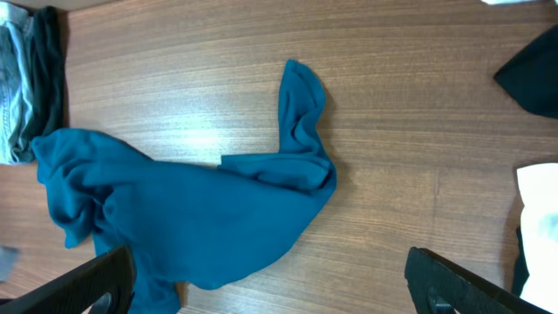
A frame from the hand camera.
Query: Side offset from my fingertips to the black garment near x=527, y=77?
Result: That's 26.1 cm right.
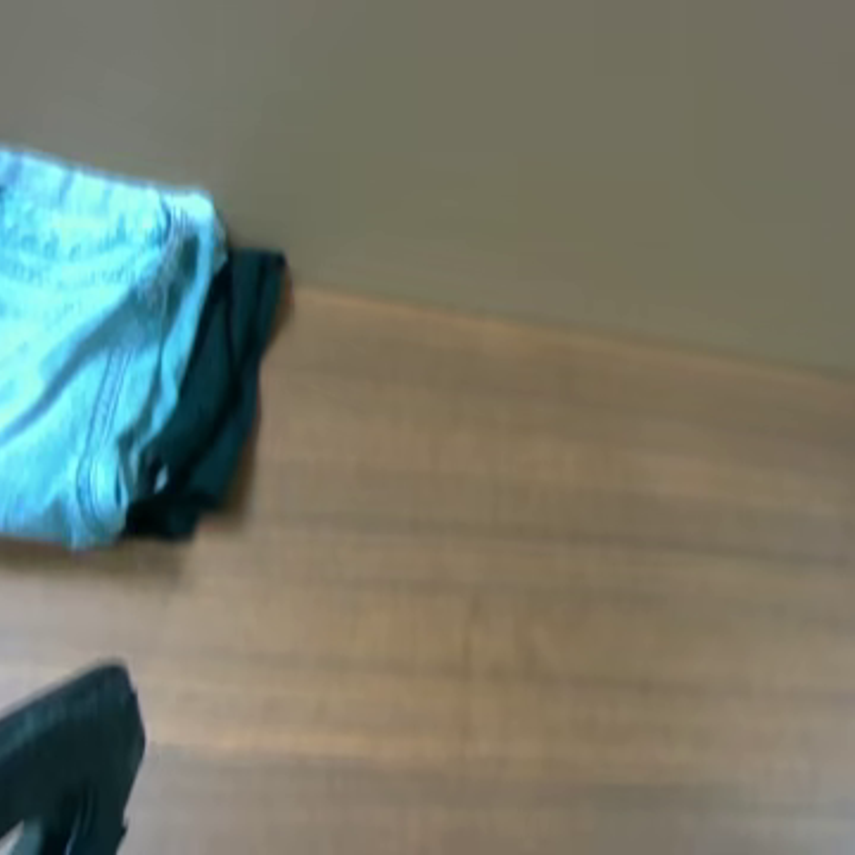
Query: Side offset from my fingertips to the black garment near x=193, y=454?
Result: That's 18.6 cm left.
